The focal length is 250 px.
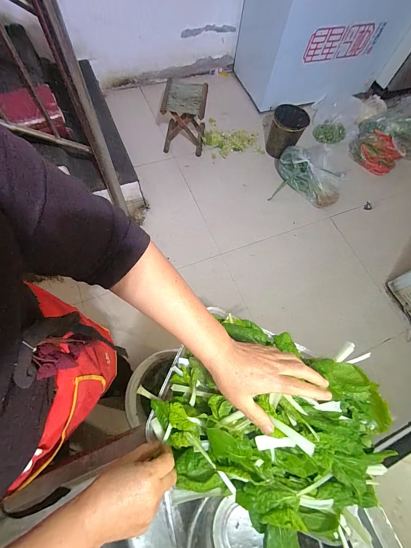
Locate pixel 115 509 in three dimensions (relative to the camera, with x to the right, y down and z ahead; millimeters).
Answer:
(-103, 268, 283)

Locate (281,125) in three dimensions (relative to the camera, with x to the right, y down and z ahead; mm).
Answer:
(480, -944, 1576)

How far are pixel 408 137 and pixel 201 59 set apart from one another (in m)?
1.538

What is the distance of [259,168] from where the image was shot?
1.650 m

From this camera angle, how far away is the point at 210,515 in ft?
1.823

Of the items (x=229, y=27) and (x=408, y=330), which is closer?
(x=408, y=330)

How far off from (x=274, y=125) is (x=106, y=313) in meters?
1.484

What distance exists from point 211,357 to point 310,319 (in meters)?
1.184

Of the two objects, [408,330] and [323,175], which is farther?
[323,175]

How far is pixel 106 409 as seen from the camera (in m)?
1.099

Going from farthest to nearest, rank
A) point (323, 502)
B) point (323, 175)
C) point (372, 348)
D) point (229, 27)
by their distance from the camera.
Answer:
point (229, 27) > point (323, 175) > point (372, 348) > point (323, 502)

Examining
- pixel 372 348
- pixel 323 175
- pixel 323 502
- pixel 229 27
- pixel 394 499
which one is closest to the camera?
pixel 323 502

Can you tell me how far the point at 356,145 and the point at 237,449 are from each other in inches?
80.39

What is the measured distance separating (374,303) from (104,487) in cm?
149.4

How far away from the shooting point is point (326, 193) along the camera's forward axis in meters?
1.526

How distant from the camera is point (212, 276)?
140.9cm

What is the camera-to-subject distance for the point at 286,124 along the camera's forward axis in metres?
1.564

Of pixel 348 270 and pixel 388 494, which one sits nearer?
pixel 388 494

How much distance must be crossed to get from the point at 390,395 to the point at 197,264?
1175 mm

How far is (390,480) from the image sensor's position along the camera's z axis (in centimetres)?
103.0

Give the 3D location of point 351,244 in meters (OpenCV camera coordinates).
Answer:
(0.882, -0.176, 1.499)

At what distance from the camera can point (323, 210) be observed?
1.575m

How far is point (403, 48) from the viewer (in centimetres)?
170.6
